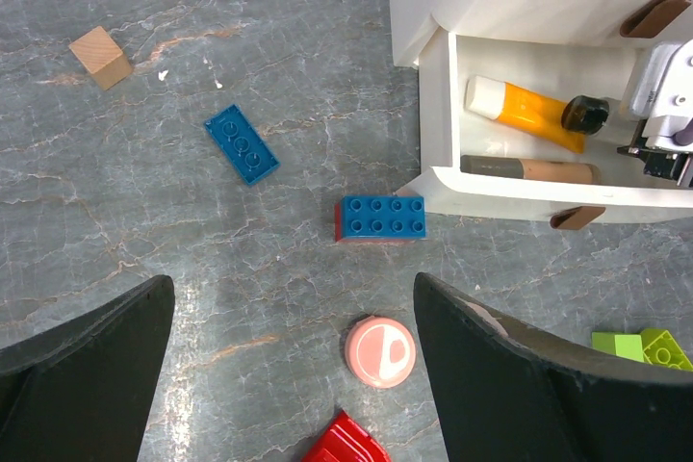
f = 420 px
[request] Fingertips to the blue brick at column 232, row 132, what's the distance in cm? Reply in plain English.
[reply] Distance is 22.9 centimetres.
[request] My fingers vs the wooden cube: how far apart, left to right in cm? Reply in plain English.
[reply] For the wooden cube: 14.9 centimetres to the left.
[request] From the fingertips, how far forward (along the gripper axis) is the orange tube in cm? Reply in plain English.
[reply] Close to 22.5 centimetres.
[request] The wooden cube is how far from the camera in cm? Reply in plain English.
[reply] Its depth is about 31.9 centimetres.
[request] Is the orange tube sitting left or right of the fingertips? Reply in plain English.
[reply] right
